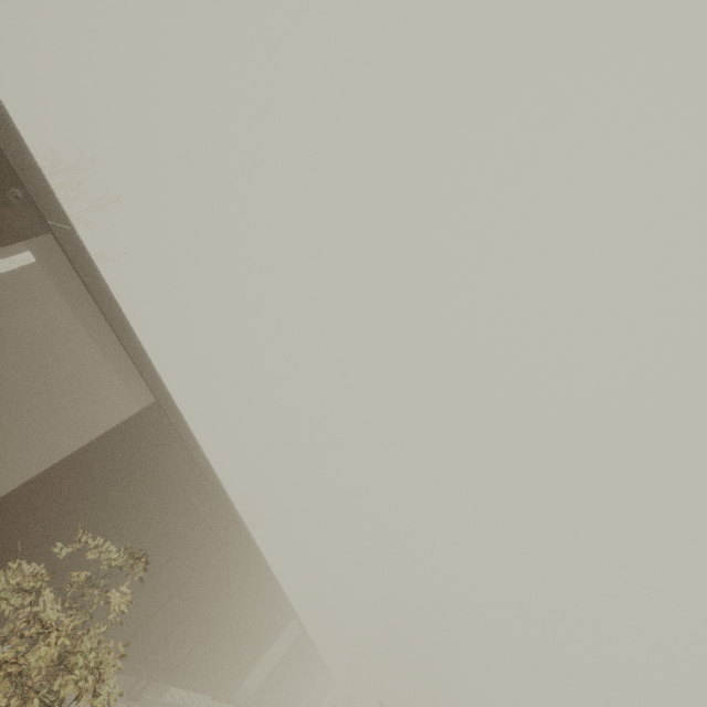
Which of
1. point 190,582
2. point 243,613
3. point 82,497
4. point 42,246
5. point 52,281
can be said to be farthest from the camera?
point 243,613

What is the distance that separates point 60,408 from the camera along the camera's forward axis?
25.3 ft

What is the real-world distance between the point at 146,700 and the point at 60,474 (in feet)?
36.0

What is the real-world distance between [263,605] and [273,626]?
261 cm

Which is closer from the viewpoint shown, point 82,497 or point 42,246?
point 82,497

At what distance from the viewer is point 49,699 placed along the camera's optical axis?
3.47 metres

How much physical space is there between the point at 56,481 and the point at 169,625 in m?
6.10

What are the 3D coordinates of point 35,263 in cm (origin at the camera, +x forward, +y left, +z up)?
(638, 573, 162)

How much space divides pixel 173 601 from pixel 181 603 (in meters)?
0.38

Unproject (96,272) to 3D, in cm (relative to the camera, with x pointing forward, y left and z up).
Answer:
(418, 303, 96)

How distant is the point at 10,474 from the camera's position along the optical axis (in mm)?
7527

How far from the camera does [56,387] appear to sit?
748cm

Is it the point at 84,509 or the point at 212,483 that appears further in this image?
the point at 212,483

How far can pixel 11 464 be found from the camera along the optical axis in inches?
294

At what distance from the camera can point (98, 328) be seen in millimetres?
7168

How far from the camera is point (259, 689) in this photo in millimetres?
16375

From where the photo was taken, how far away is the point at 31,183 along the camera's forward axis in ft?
11.0

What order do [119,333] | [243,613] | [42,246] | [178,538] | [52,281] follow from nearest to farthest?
[119,333] < [42,246] < [52,281] < [178,538] < [243,613]

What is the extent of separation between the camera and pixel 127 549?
15.4 ft

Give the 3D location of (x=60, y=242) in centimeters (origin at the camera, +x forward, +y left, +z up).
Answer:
(370, 307, 116)

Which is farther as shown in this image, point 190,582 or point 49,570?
point 190,582
